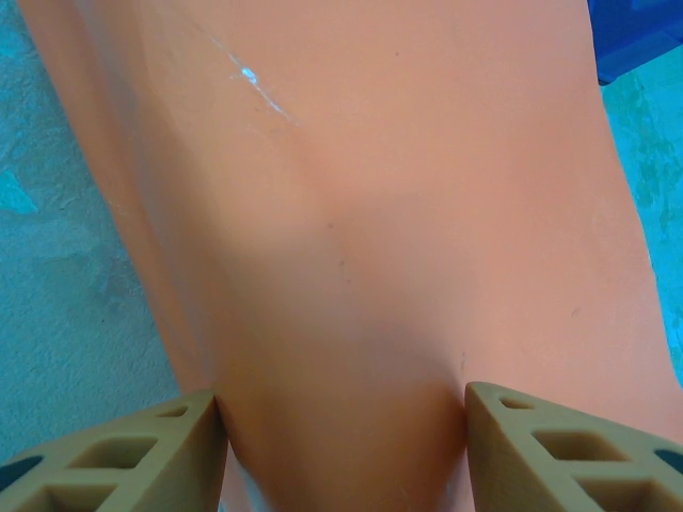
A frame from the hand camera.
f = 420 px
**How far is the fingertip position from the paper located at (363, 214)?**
approximately 4.3 cm

